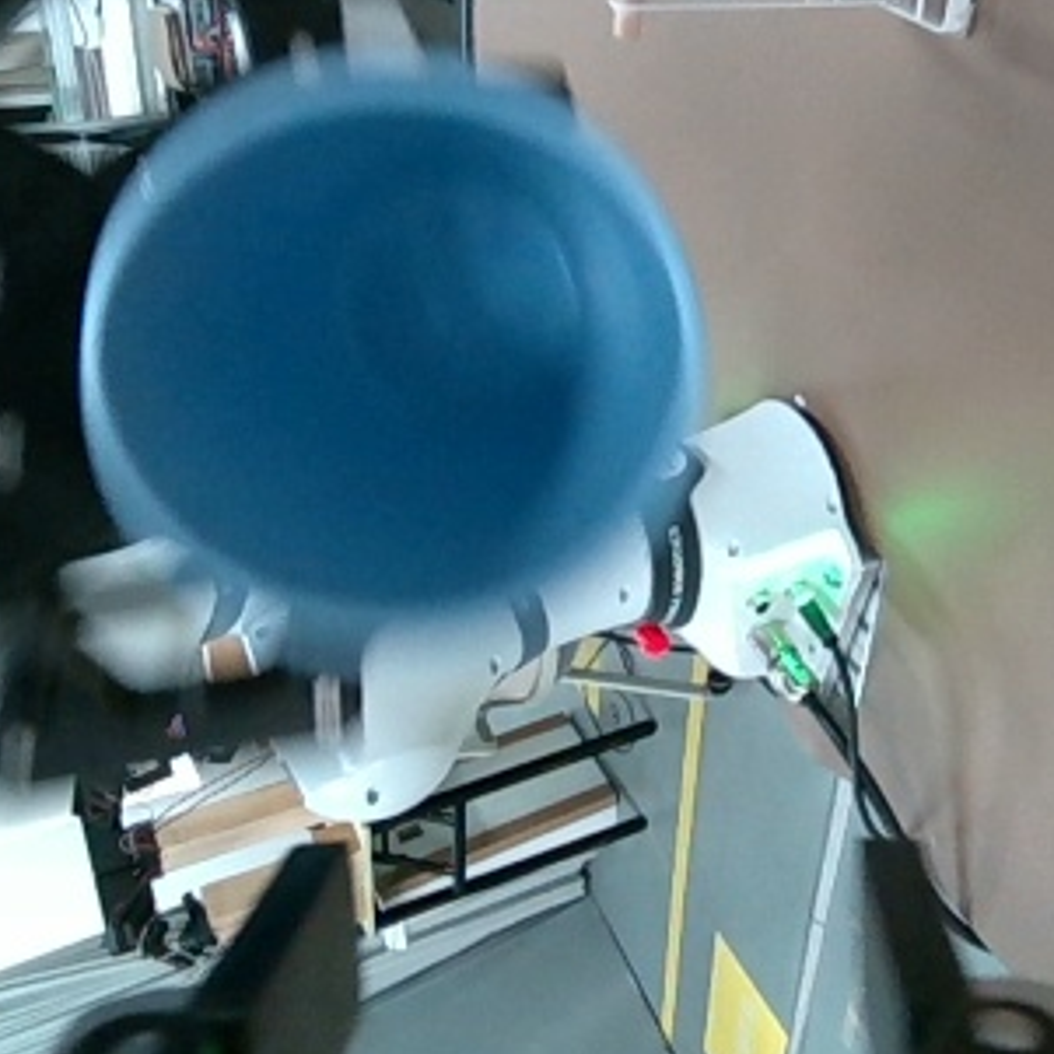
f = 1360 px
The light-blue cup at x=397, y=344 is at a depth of 7.5 inches.
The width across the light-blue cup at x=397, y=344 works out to 3.0 inches.
